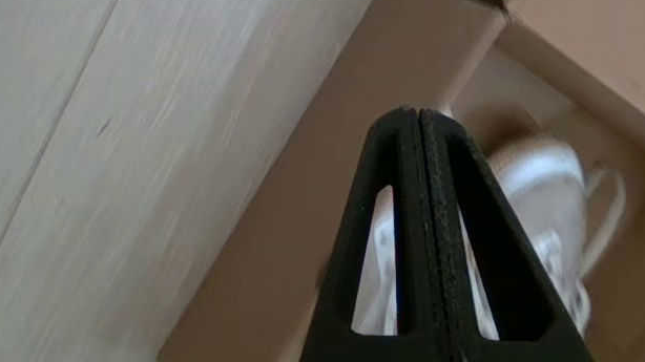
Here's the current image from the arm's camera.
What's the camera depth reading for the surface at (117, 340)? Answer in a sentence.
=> The depth is 45.8 centimeters.
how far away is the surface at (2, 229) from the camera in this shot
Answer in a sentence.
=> I'd estimate 40.3 centimeters.
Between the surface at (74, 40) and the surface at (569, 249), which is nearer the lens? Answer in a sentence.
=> It's the surface at (74, 40).
